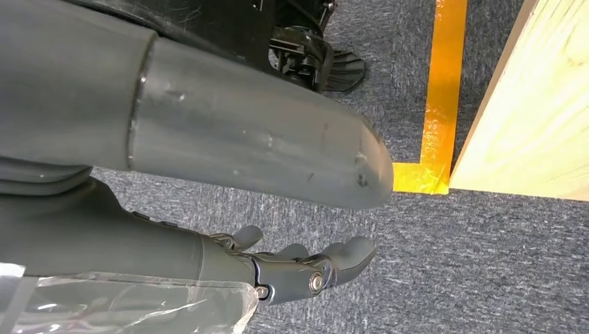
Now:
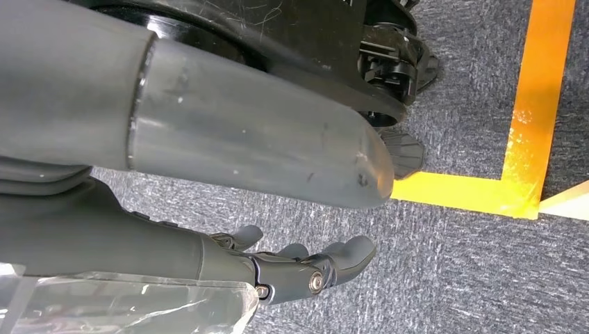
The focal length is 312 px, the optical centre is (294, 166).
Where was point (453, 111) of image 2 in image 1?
[379, 106]
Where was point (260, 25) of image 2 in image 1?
[183, 22]
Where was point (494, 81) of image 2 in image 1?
[410, 80]
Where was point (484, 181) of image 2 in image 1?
[406, 165]
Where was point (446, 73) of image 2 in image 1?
[371, 74]
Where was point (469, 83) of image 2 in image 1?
[390, 82]
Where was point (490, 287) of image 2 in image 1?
[416, 256]
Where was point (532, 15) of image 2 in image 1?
[435, 24]
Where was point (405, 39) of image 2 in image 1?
[307, 37]
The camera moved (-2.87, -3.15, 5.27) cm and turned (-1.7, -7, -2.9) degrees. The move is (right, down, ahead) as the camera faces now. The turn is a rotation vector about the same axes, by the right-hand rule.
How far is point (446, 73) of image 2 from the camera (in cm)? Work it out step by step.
Same point in image 1: (371, 74)
Lens distortion: small
Corrected for the turn = (371, 74) rotated by (1.7, 7, 2.9) degrees = (419, 65)
Shift in x = 419 - 446 = -27 px
Pixels from centre = 419 - 294 = 125 px
Depth = (focal length × move right - pixels from centre × move ahead) / shift = (312 × (-2.87) - 125 × 5.27) / (-27) = (-895.44 - 658.75) / (-27) = -1554.19 / (-27) = 57.6 cm
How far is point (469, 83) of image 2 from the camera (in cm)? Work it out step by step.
Same point in image 1: (390, 82)
Lens distortion: small
Corrected for the turn = (390, 82) rotated by (1.7, 7, 2.9) degrees = (439, 74)
Shift in x = 439 - 469 = -30 px
Pixels from centre = 439 - 294 = 145 px
Depth = (focal length × move right - pixels from centre × move ahead) / shift = (312 × (-2.87) - 145 × 5.27) / (-30) = (-895.44 - 764.15) / (-30) = -1659.59 / (-30) = 55.3 cm
